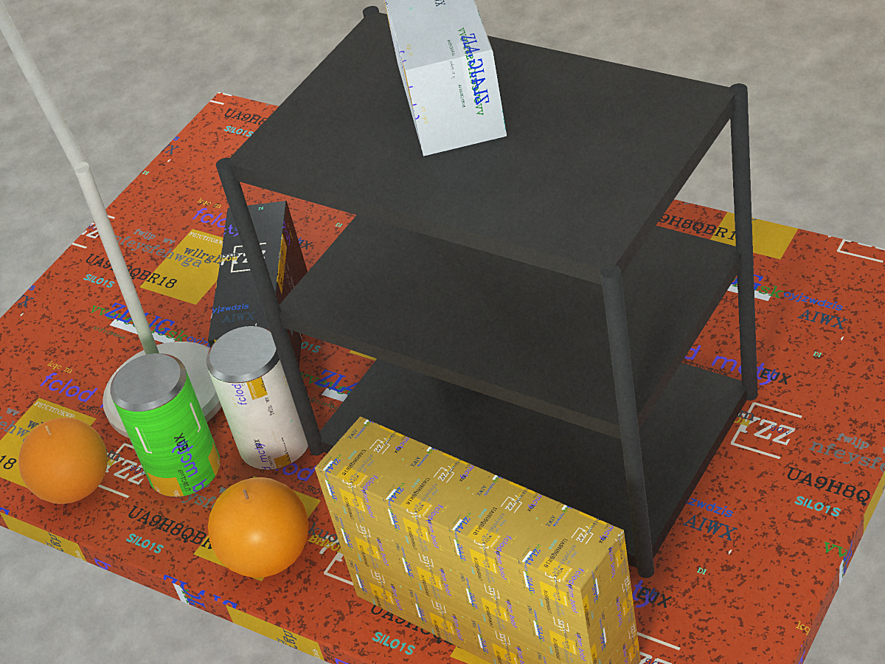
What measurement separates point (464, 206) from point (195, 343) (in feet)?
1.602

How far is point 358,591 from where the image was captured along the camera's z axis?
132.0 centimetres

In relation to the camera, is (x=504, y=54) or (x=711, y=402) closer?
(x=504, y=54)

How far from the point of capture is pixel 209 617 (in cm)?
241.9

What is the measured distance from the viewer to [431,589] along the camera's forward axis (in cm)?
123.6

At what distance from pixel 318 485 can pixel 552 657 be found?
0.312 meters

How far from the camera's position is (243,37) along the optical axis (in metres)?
3.494

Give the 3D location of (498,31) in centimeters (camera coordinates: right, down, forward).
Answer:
(11.6, -62.0, 336.1)

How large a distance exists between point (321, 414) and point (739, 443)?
0.375 meters

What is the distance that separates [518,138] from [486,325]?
0.167 m

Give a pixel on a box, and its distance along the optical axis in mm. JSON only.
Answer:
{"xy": [477, 554], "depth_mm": 1152}

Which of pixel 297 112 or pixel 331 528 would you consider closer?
pixel 297 112

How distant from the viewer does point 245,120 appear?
5.951ft

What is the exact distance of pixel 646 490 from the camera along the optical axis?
4.388 feet

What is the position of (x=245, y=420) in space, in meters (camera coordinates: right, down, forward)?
(-0.168, 0.076, 1.390)

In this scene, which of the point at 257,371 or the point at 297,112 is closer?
the point at 297,112

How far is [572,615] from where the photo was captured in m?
1.129

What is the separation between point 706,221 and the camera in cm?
157.7
